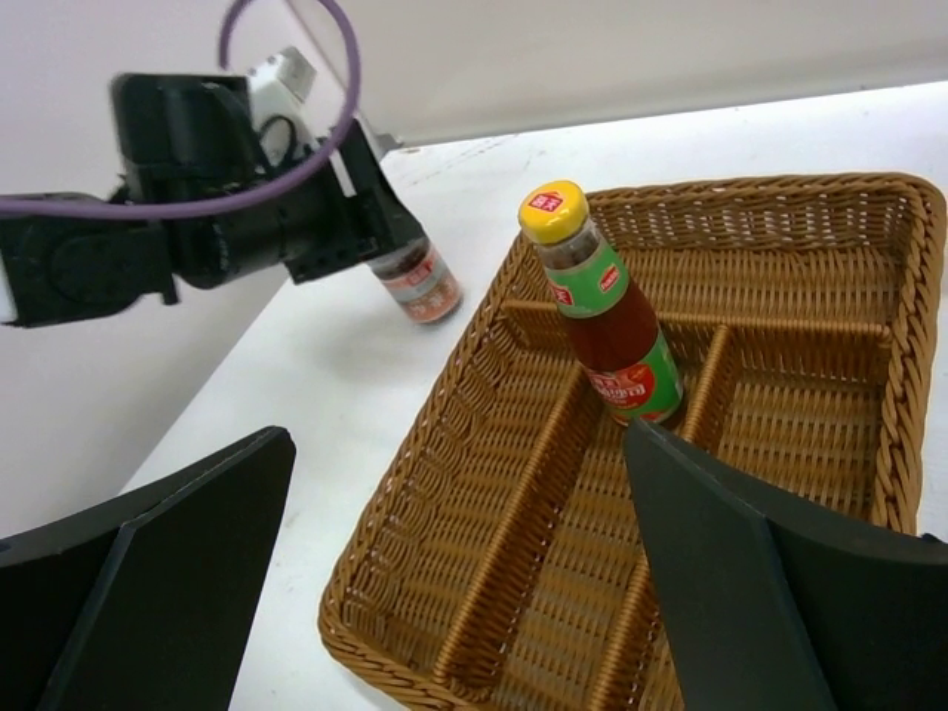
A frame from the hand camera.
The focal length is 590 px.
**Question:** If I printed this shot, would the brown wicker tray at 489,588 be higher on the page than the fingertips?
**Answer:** No.

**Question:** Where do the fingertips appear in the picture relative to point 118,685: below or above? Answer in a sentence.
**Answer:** In the picture, the fingertips are above point 118,685.

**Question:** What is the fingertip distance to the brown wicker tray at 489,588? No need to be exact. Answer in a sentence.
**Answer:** The gap between the jaw tips and the brown wicker tray at 489,588 is about 22 cm.

